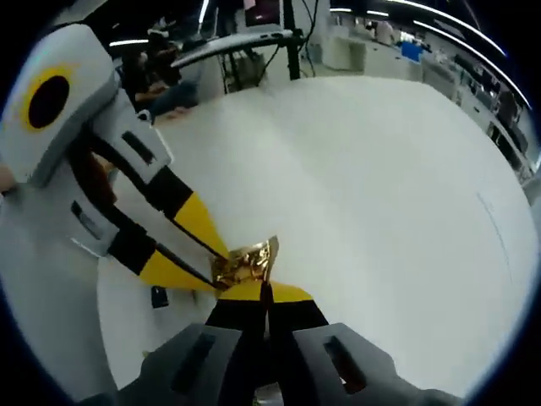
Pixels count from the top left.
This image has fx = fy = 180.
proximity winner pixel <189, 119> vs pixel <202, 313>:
pixel <202, 313>
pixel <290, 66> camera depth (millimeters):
449
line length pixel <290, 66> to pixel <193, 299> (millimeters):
628
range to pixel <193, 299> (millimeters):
127
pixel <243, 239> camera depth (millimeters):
155
